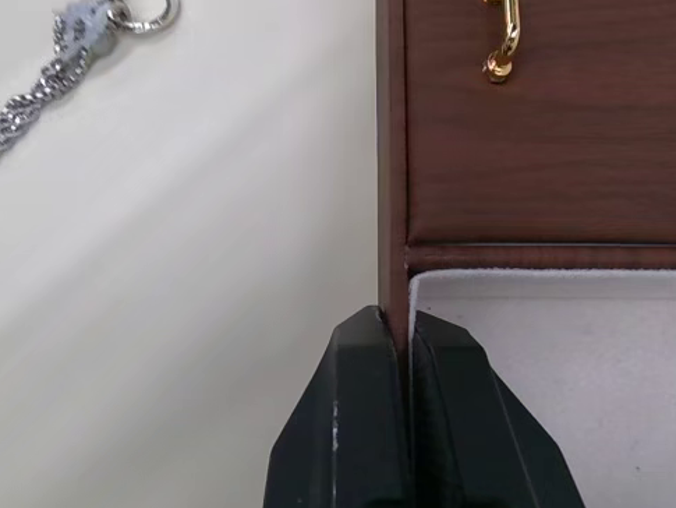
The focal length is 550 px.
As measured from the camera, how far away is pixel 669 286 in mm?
102

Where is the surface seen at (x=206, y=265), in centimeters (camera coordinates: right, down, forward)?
(-3.4, 0.3, 14.3)

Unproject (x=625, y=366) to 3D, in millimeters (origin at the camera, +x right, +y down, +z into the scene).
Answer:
(58, 23, 106)

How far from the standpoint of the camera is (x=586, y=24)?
10.0cm

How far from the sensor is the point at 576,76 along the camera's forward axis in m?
0.097

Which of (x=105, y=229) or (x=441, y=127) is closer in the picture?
(x=441, y=127)

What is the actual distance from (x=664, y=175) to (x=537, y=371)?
0.142ft

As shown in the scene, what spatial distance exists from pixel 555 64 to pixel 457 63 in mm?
17

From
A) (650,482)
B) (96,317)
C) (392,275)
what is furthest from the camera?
(96,317)

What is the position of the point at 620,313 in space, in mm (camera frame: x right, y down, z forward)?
(57, 12, 107)

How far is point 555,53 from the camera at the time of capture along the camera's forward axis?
98 millimetres

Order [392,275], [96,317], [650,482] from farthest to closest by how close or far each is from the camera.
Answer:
[96,317]
[650,482]
[392,275]

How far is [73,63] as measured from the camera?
0.518 feet

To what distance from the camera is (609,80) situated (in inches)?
3.81

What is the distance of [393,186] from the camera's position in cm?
8.4

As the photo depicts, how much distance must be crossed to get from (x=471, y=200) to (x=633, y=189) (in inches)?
1.11

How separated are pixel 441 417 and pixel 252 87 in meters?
0.121

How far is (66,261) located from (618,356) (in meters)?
0.133

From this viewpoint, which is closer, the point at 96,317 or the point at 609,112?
the point at 609,112

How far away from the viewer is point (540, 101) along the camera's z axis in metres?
0.095

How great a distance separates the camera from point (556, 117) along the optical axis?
0.094 meters
